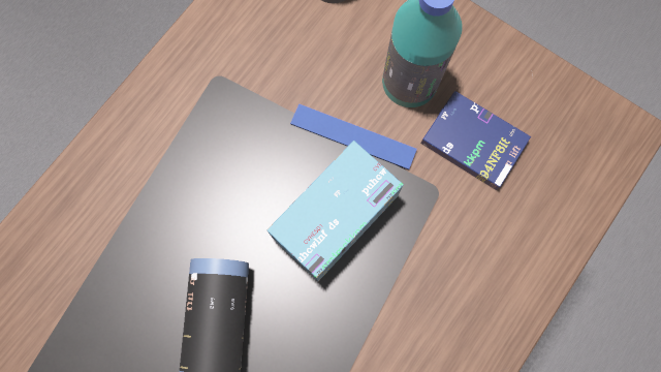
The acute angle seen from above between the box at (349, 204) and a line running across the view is 47°.
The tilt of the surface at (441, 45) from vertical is 28°.
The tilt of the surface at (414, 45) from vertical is 27°.
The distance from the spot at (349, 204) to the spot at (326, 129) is 4 inches.
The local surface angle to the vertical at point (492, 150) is 90°.
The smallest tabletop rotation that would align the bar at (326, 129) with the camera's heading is 67°.
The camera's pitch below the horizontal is 77°.
